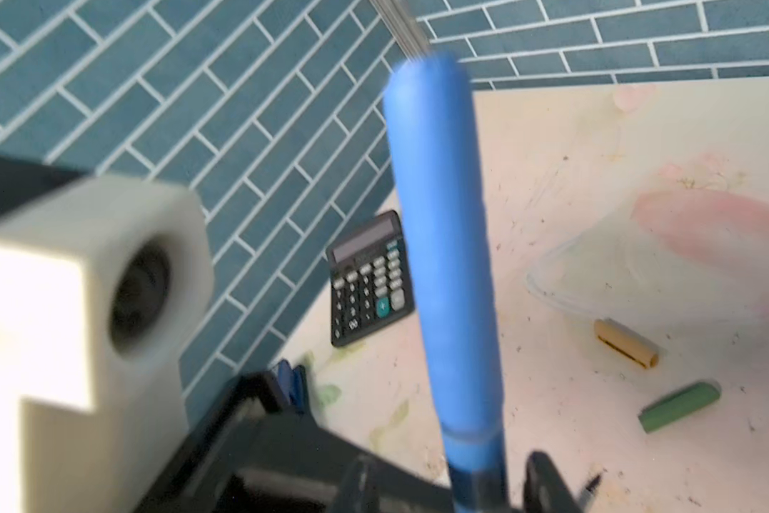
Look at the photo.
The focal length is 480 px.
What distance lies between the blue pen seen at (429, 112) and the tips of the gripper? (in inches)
The gap is 2.8 in.

